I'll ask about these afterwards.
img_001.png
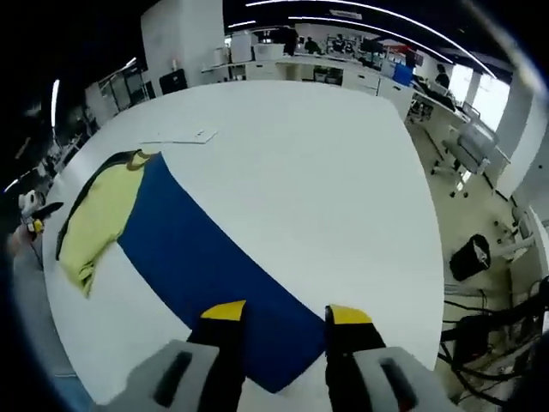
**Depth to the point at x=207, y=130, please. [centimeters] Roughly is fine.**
36 cm.

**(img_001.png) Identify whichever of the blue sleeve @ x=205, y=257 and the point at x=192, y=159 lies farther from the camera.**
The point at x=192, y=159.

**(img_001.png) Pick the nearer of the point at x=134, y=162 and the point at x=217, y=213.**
The point at x=217, y=213.

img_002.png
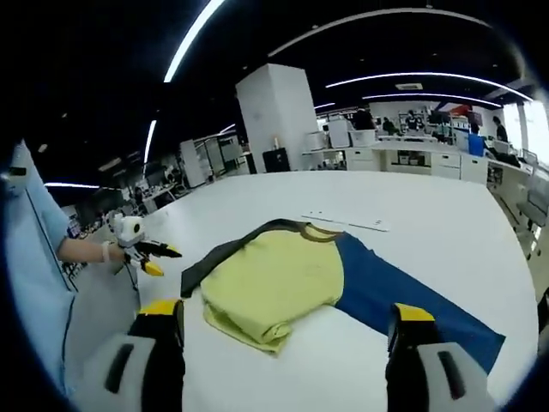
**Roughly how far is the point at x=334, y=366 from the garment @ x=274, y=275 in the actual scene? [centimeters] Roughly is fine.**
22 cm.

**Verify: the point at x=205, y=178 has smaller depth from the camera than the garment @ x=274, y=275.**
No.

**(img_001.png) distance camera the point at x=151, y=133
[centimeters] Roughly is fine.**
41 cm.

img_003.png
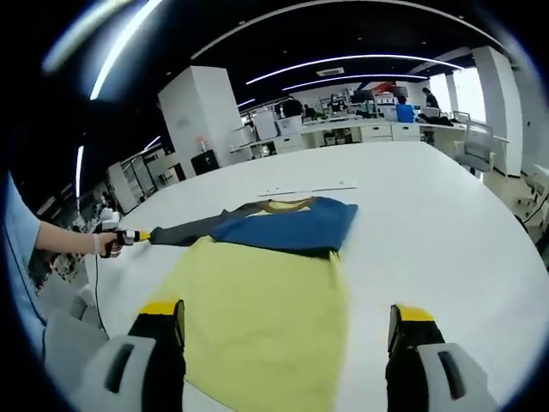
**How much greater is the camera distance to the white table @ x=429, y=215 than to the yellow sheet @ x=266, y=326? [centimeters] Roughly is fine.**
8 cm.

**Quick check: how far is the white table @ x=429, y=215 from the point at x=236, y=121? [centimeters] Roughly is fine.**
341 cm.

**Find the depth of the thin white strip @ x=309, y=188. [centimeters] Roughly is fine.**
51 cm.

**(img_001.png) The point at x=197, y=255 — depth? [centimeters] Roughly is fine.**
18 cm.

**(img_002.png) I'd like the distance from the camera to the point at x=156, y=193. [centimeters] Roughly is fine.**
422 cm.

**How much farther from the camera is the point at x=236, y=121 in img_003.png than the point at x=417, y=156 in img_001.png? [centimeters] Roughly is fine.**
261 cm.

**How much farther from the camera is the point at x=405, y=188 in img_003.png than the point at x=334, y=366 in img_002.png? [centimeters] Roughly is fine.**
20 cm.

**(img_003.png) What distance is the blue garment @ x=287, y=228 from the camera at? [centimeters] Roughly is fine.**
35 cm.

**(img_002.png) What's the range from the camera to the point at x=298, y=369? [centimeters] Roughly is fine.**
18 cm.

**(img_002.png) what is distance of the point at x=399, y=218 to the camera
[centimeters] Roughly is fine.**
44 cm.

